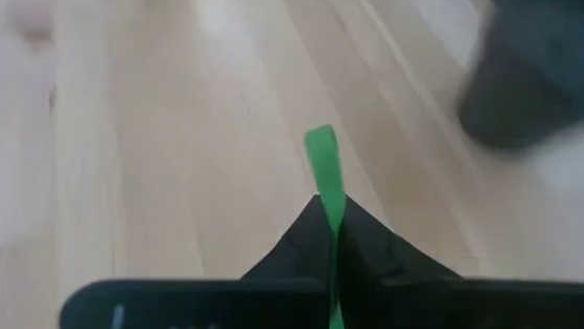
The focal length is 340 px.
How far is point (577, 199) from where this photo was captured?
276 millimetres

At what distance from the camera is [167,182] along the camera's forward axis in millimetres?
267

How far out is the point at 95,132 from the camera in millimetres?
286

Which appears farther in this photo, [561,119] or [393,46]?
[393,46]

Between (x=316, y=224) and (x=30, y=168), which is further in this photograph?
(x=30, y=168)

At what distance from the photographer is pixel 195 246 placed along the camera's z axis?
9.61 inches

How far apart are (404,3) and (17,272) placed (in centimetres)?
43.5

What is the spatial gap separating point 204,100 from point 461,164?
0.23 m

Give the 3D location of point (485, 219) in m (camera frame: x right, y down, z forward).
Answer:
(0.150, 0.042, 0.264)

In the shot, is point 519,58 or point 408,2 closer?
point 519,58

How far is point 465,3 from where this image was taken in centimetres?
39.3

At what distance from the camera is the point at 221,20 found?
36.1cm

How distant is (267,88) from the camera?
0.32 metres

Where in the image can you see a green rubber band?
(322,167)

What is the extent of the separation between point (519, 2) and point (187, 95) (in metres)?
0.28

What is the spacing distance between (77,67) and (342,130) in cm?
25.5

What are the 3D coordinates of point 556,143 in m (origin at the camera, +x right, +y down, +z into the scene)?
(0.236, -0.019, 0.302)

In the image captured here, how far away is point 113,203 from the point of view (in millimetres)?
257
